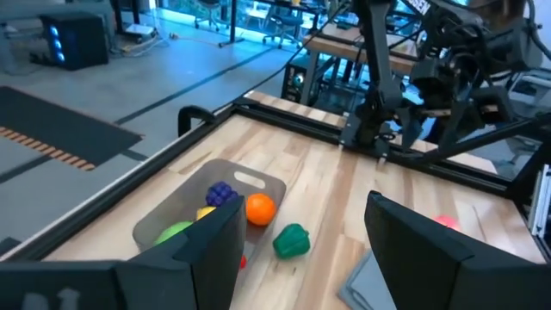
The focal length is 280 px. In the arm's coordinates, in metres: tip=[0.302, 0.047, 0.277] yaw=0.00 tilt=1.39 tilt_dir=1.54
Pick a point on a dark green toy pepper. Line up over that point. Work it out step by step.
Dark green toy pepper: at (291, 241)
Spot straight below the gripper: below the image
Gap right in the image ≈ 0.051 m
Gap up in the image ≈ 0.203 m
Image right, in the arm's axes = (cos(yaw), sin(yaw)) = (cos(0.00), sin(0.00)) = (1.000, 0.000)
Image up, in the arm's axes = (-sin(yaw), cos(yaw)) = (0.000, 1.000)
Move = gap right × image right + gap up × image up = 0.051 × (1.000, 0.000) + 0.203 × (0.000, 1.000) = (0.051, 0.203) m
Goal = tip + move = (0.302, 0.047) + (0.051, 0.203) = (0.353, 0.250) m
Length of the move = √(0.051² + 0.203²) = 0.209 m
Lined up to begin with (within 0.02 m)? 0.209 ≥ 0.02, so no
